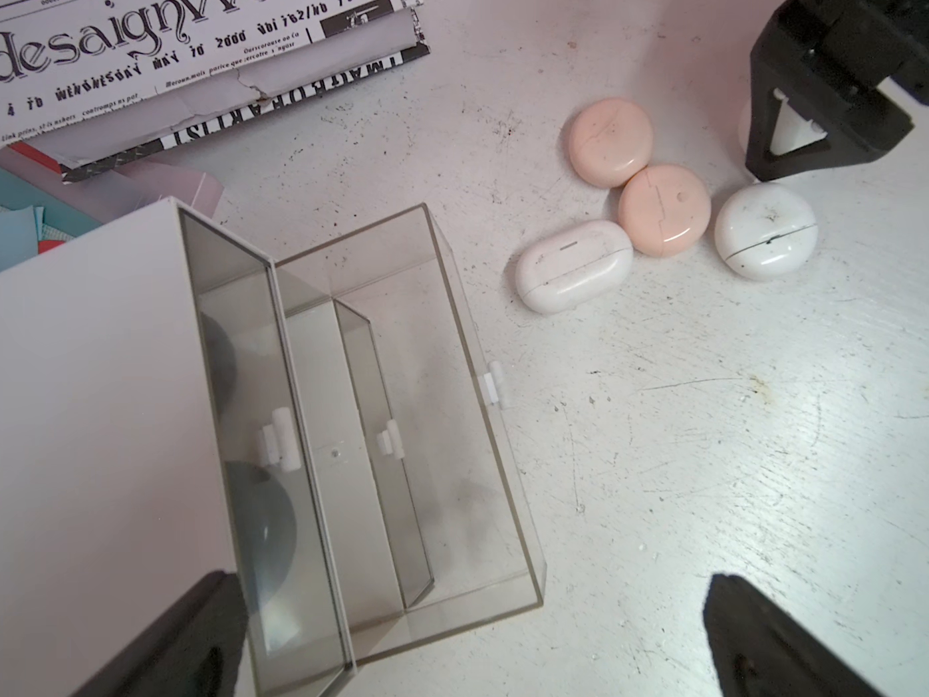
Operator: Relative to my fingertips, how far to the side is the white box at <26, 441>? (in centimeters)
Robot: 14.3 cm left
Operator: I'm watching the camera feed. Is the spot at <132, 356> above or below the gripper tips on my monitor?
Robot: above
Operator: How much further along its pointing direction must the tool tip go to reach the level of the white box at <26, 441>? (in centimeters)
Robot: 4.7 cm
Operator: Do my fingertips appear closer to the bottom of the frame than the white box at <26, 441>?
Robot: yes
